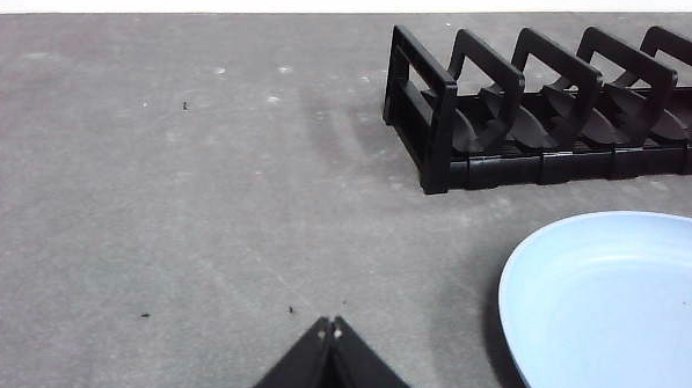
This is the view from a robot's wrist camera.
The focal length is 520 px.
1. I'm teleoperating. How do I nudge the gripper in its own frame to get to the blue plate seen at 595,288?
144 mm to the right, 60 mm down, 144 mm forward
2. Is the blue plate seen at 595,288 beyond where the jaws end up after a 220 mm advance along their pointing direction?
no
